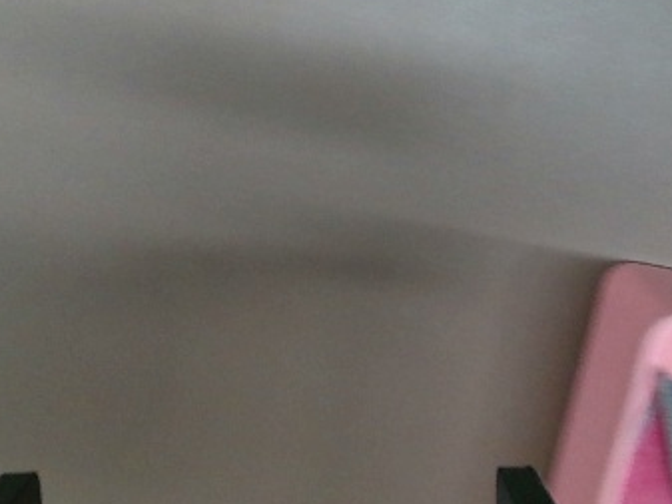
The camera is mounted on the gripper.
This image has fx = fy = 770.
Q1. Estimate the true distance between the spot at pixel [234, 393] and the spot at pixel [457, 441]. In inches, please.
A1. ~5 inches

Q2. The spot at pixel [457, 441] closer than 10 inches to the lens? (Y/N)
A2. N

Q3. For this image, determine the depth of the spot at pixel [401, 259]. In inches, please.
A3. ~15 inches

Q4. Please compute the straight-line distance between the spot at pixel [401, 259] and the spot at pixel [96, 295]. In inches, please.
A4. ~6 inches

Q5. The spot at pixel [579, 198] — depth, in inches?
A5. ~15 inches

